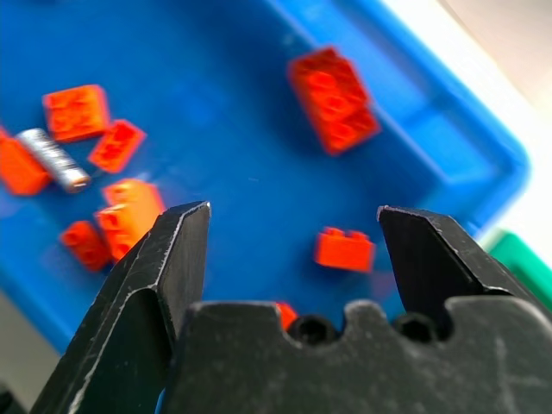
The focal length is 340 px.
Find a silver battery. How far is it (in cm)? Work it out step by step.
Position in the image: (56, 161)
Opposite edges: (26, 130), (82, 188)
Apparent size = sqrt((82 - 26)^2 + (188 - 130)^2) = 81 px
Real size ≈ 5.0 cm
Depth = focal length * real size / apparent size = 340 * 5.0 / 81 = 21.0 cm
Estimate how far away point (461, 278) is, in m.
0.06
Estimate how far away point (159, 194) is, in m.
0.21
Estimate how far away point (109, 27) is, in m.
0.23
